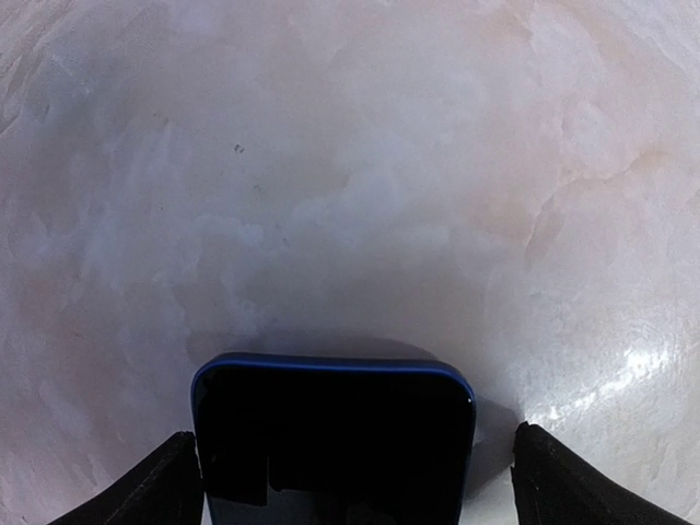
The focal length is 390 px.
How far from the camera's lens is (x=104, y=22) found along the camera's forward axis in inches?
3.74

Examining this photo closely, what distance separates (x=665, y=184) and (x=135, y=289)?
0.528 feet

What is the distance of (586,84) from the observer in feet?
0.29

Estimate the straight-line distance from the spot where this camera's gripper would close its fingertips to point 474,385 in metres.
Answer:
0.04

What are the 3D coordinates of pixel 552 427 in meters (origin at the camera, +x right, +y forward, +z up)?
(0.058, 0.095, -0.047)

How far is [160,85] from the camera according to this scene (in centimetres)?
9.5

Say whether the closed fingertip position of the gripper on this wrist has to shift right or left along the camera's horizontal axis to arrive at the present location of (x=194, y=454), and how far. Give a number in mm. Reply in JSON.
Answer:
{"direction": "left", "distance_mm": 44}

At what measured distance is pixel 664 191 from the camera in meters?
0.09

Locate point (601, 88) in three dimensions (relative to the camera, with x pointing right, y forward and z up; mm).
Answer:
(73, 89, 51)

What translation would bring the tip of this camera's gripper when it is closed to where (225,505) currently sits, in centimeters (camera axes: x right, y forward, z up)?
(-3.7, -0.3, -1.8)

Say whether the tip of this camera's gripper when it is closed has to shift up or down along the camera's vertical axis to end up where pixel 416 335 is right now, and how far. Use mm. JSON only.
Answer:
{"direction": "up", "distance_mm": 33}

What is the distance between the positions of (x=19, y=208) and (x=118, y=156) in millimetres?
50

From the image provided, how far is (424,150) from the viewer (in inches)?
3.65

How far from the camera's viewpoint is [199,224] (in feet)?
0.32

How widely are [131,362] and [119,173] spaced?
0.183ft

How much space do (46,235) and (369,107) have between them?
10.9 centimetres

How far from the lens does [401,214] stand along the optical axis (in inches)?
3.70

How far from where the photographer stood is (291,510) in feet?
0.29

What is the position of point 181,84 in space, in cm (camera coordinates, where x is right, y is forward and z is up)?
(-4.8, 9.5, 5.1)

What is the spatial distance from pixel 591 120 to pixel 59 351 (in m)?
0.18

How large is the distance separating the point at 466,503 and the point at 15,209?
0.585 feet

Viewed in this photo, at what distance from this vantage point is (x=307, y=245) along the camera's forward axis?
0.313 ft
